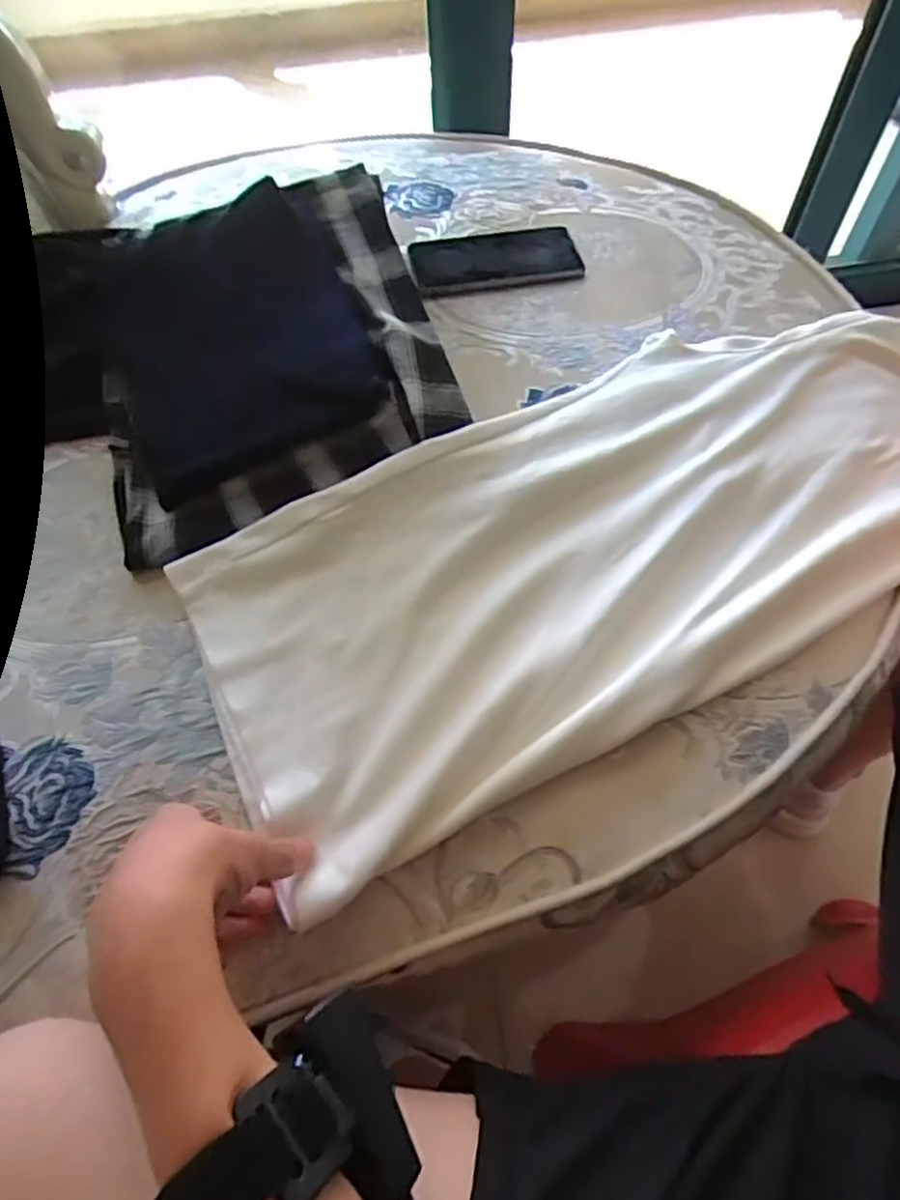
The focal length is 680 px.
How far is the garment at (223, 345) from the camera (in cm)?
52.1
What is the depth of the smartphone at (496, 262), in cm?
63.7
